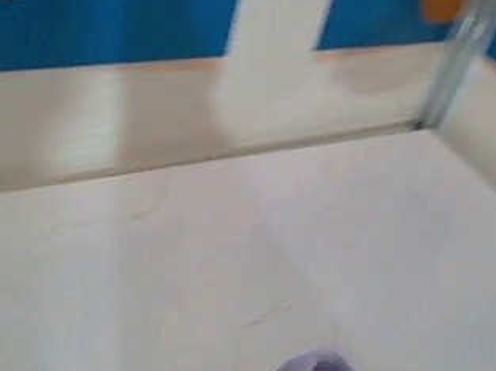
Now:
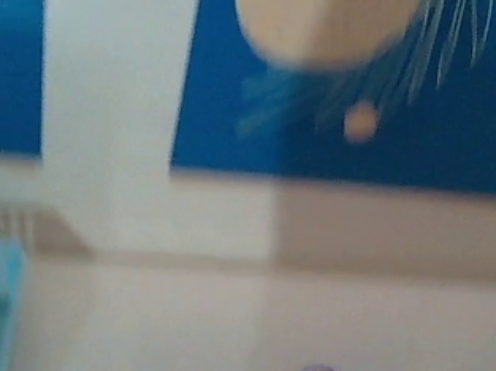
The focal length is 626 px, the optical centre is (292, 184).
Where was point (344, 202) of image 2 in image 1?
[24, 85]
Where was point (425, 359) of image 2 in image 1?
[166, 247]
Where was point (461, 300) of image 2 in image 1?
[202, 177]
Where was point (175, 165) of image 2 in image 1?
out of view
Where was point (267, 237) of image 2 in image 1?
out of view
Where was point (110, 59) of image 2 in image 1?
out of view
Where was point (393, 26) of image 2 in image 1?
out of view
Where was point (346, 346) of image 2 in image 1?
[65, 257]
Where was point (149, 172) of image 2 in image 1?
out of view
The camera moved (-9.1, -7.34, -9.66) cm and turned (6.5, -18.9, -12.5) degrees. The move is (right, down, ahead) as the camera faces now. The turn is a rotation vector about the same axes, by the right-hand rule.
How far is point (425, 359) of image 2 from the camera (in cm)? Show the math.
Match in image 1: (166, 247)
Lens distortion: small
Without the rotation = (166, 247) rotated by (-6.5, 18.9, 12.5) degrees = (354, 312)
Disparity in x = 354 - 425 = -71 px
Pixels from centre = 354 - 292 = 62 px
Depth = (focal length × move right - pixels from centre × move ahead) / disparity = (626 × (-9.1) - 62 × (-9.66)) / (-71) = (-5696.6 - (-598.92)) / (-71) = -5097.68 / (-71) = 71.8 cm
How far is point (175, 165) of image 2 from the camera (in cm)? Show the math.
Match in image 1: out of view, so can't triangulate
Depth ≈ 64.5 cm
